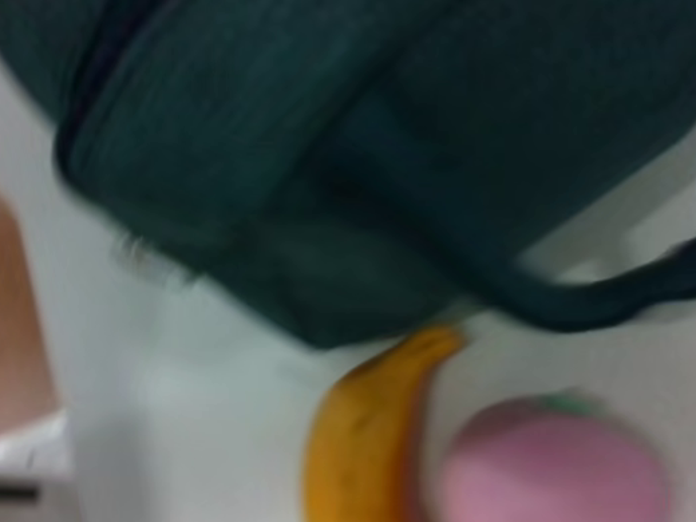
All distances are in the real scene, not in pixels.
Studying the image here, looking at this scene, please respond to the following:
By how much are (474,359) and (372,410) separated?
0.05 meters

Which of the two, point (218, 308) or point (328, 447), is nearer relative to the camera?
point (328, 447)

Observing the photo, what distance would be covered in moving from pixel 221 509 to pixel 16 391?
975mm

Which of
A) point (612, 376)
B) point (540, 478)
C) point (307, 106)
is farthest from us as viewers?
point (612, 376)

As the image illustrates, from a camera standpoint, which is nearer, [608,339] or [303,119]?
[303,119]

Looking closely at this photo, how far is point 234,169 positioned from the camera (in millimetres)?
188

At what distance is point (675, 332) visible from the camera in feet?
1.00

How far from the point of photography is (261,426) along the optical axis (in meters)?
0.34

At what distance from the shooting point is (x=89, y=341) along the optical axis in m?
0.36

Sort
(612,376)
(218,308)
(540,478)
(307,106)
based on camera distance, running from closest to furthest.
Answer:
(307,106) < (540,478) < (612,376) < (218,308)

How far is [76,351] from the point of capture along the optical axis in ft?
1.20

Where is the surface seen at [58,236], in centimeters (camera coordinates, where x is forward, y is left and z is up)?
(38.6, 13.7, 1.2)

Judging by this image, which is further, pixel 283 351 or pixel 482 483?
pixel 283 351

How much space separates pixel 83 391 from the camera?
14.11 inches

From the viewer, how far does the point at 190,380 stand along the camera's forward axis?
0.35 metres

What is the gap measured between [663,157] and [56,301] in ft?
0.89

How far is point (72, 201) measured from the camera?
15.36 inches

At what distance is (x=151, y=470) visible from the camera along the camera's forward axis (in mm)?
340

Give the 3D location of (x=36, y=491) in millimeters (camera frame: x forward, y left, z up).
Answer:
(732, 282, -209)

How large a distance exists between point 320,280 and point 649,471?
0.12 metres

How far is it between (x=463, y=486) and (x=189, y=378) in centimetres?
13.5

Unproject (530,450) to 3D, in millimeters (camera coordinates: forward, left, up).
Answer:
(260, -59, -61)

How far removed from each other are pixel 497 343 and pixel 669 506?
88 millimetres
